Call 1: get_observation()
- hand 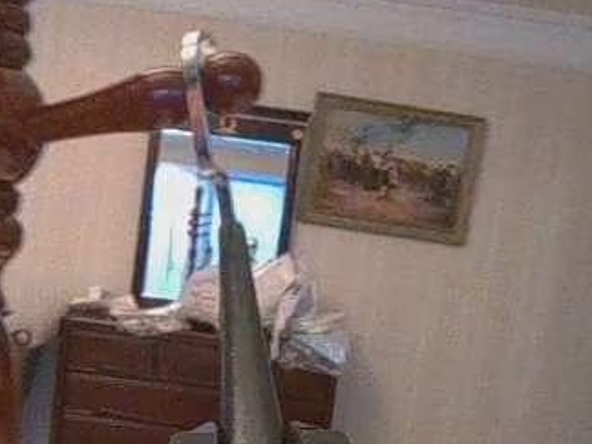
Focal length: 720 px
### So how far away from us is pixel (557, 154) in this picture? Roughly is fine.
3.6 m from the camera.

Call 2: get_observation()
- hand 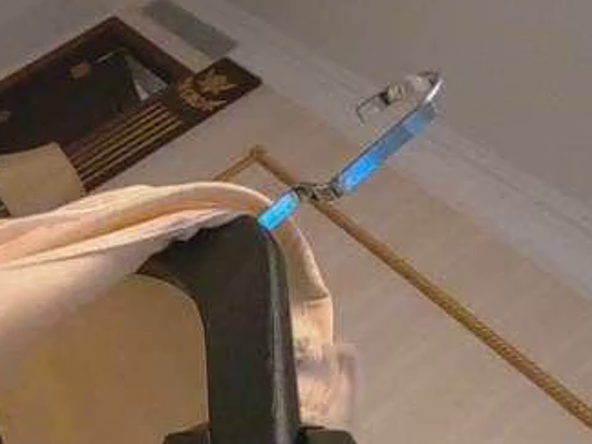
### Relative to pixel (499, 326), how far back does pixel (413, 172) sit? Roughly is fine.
The gap is 0.5 m.

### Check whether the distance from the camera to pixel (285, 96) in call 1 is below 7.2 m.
Yes.

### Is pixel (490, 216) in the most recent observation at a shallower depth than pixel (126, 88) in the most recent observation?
Yes.

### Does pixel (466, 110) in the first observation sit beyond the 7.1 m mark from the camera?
No.

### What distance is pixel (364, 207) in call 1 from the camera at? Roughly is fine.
The depth is 3.5 m.

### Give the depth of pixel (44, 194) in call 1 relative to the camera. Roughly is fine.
About 3.3 m from the camera.

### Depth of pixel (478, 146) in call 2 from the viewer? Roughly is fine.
Around 2.7 m.

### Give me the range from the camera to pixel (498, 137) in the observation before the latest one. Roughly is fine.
Pixel (498, 137) in the observation before the latest one sits about 3.6 m away.

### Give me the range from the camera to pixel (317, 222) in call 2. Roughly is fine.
Maybe 2.7 m.

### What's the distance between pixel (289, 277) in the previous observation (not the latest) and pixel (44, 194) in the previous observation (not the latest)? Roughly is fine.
Best guess: 1.2 m.

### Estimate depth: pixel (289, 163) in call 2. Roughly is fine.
It's about 2.9 m away.

